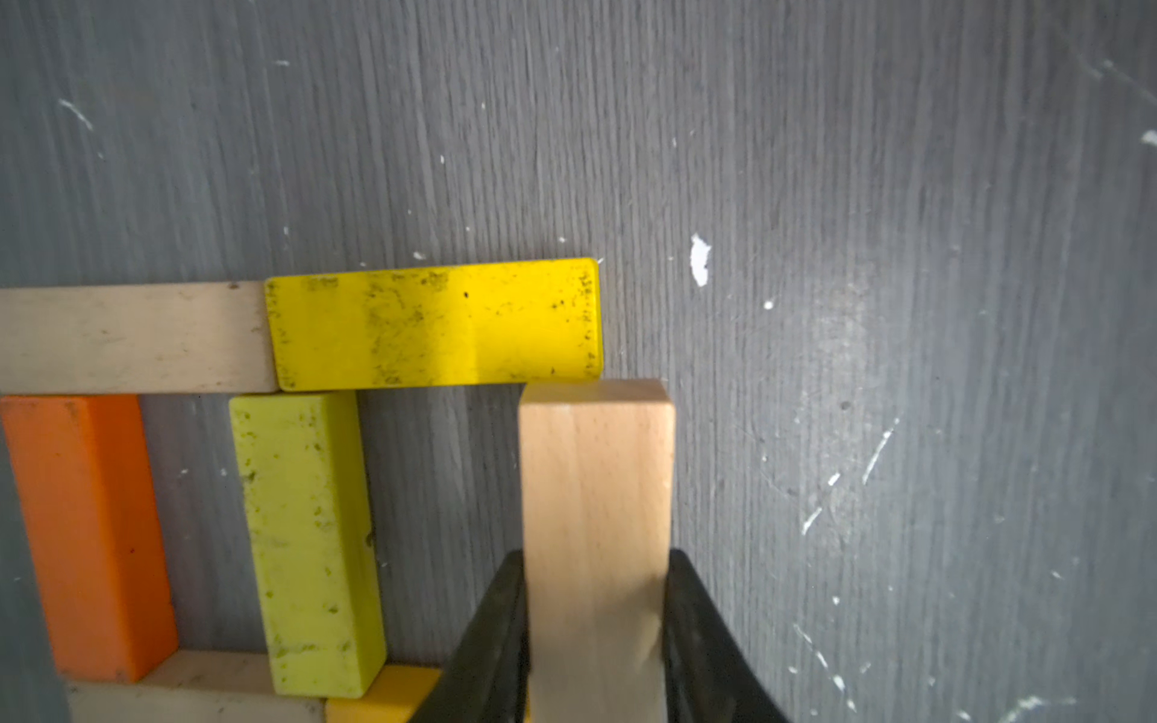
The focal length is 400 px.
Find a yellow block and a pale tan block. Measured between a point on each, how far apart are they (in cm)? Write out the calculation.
Yellow block: pixel (488, 322), depth ~ 10.5 cm
Pale tan block: pixel (163, 337), depth ~ 11.3 cm
Gap across the image ~ 9.3 cm
Depth gap = 11.3 - 10.5 = 0.8 cm
Total distance = sqrt(gap across the image**2 + depth gap**2) = sqrt(9.3**2 + 0.8**2) = 9.3 cm
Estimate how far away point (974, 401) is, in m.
0.112
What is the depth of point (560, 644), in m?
0.081
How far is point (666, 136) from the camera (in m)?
0.109
